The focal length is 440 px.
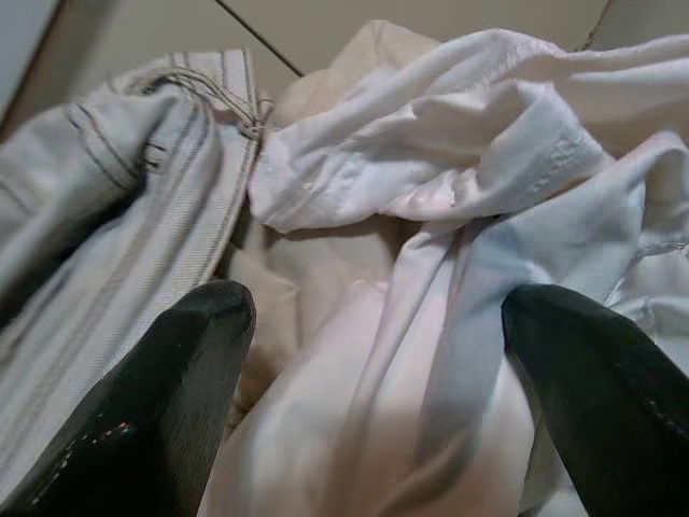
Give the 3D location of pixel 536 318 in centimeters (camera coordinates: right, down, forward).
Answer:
(3.9, 1.2, 8.9)

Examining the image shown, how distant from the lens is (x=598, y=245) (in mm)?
103

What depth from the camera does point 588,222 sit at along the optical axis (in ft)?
0.326

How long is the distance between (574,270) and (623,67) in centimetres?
4.7

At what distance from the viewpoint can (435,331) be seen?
0.104 m

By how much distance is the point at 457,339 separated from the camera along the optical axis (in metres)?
0.097

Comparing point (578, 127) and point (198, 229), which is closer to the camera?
point (578, 127)

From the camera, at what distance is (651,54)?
0.091m

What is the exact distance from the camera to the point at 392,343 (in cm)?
10.4

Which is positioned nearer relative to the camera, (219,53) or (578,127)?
(578,127)

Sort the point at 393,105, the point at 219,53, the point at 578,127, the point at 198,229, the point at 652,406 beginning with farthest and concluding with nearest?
the point at 219,53 > the point at 198,229 > the point at 393,105 > the point at 578,127 > the point at 652,406

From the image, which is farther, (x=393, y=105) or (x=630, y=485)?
(x=393, y=105)

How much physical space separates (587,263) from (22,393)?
177 mm

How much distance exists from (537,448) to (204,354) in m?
0.078

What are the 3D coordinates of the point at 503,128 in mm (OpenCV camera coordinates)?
(36, -31, 101)

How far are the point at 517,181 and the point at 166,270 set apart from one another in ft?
0.364

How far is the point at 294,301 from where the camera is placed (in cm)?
15.1

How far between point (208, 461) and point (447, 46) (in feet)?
0.355

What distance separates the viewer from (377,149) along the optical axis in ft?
0.418

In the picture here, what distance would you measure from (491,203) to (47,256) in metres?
0.150

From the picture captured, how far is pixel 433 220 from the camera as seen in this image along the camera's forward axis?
11.3 centimetres

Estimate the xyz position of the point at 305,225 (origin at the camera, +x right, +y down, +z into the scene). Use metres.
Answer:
(-0.014, -0.012, 0.145)

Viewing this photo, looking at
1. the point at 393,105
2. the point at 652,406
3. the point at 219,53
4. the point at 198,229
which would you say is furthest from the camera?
the point at 219,53
